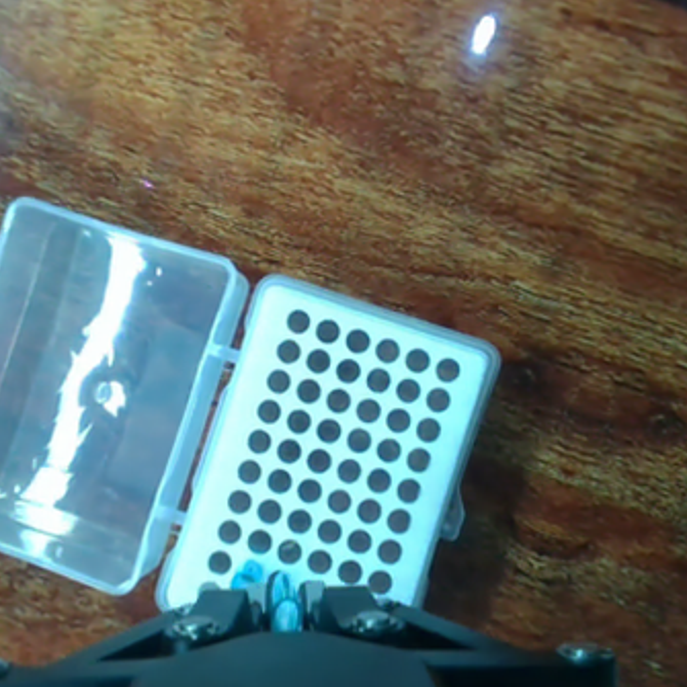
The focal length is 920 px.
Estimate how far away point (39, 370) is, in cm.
36.0
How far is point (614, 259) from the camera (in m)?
0.364
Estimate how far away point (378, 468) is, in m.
0.306
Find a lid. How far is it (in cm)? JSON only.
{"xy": [83, 382], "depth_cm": 36.0}
